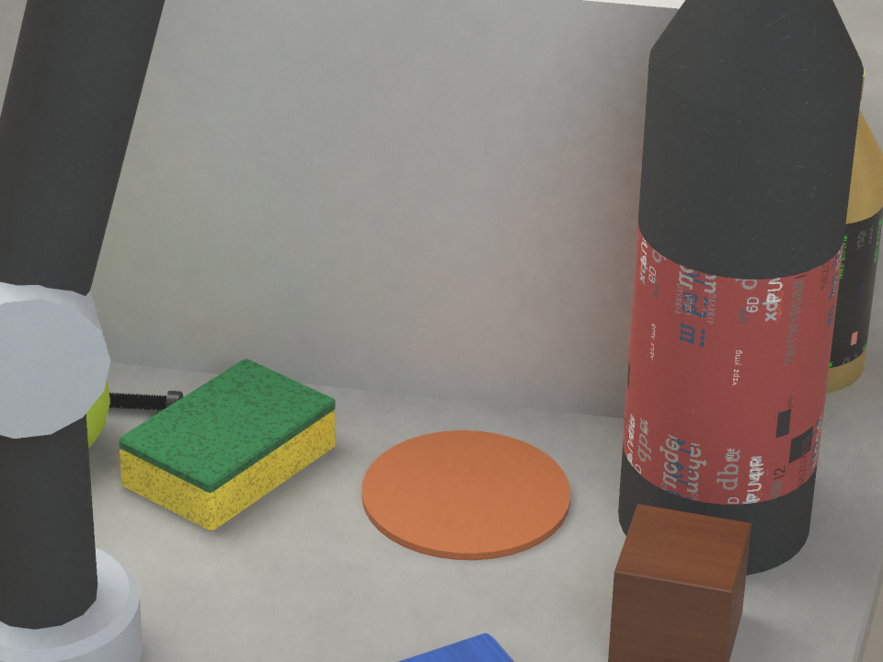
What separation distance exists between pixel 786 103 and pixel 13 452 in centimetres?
33.4

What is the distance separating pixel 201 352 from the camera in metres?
1.26

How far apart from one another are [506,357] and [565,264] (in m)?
0.06

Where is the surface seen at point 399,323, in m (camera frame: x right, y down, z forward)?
(-0.020, -0.004, 1.231)

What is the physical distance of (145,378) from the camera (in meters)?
1.26

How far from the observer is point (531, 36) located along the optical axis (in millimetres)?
1138

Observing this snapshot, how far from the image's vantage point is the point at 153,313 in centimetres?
125.3

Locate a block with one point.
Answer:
(678,587)

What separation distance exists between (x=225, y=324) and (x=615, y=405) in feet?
0.64

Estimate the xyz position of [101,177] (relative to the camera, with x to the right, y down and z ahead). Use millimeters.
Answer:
(-126, -57, 941)

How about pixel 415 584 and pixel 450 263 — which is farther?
pixel 450 263

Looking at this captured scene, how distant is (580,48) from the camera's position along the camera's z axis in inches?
44.77

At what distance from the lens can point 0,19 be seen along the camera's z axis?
3.870 feet

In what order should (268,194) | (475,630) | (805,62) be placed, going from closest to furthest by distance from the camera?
(805,62), (475,630), (268,194)

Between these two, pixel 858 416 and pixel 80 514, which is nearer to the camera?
pixel 80 514

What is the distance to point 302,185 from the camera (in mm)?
1199

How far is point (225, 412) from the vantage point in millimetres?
1186

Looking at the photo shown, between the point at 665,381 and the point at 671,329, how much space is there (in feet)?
0.09

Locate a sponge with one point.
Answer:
[227,443]
